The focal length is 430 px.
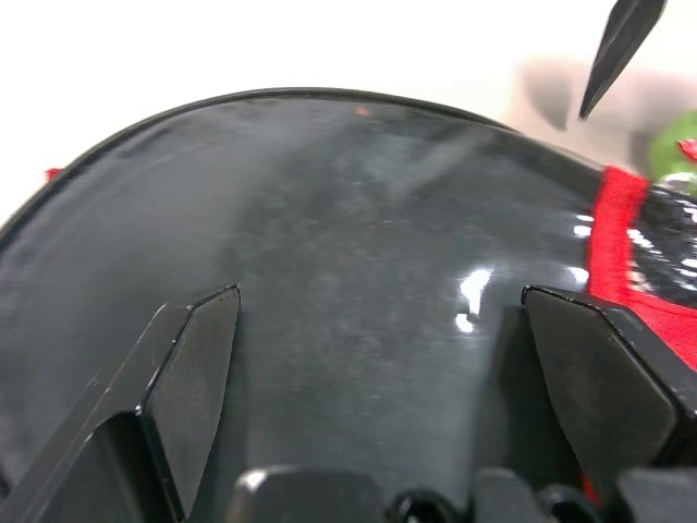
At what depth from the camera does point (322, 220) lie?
124mm

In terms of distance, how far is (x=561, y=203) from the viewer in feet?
0.417

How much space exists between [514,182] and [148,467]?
120mm

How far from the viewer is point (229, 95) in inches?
6.00

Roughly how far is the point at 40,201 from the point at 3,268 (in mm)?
23

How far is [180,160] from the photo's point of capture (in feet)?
0.443

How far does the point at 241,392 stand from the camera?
0.321 ft

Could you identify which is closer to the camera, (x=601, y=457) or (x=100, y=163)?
(x=601, y=457)

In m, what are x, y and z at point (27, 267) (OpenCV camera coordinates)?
(-0.085, 0.001, 0.112)

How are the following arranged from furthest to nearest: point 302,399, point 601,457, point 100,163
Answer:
point 100,163
point 302,399
point 601,457

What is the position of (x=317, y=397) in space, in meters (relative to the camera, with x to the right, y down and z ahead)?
(-0.007, 0.030, 0.098)

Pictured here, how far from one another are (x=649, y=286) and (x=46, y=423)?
0.146m

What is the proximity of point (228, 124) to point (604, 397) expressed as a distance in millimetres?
132

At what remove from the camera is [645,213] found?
0.121 metres

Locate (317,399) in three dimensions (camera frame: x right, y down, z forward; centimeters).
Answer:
(-0.7, 3.1, 9.7)

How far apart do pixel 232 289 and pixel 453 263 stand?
0.058m

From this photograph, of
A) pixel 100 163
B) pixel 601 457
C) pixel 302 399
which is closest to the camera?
pixel 601 457

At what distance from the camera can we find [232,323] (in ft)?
0.325

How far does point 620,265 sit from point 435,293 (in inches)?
2.01

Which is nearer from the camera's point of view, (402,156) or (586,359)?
(586,359)

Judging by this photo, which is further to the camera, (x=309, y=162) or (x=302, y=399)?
(x=309, y=162)

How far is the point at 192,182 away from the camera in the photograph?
130 millimetres

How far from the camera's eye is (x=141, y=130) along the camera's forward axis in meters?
0.141
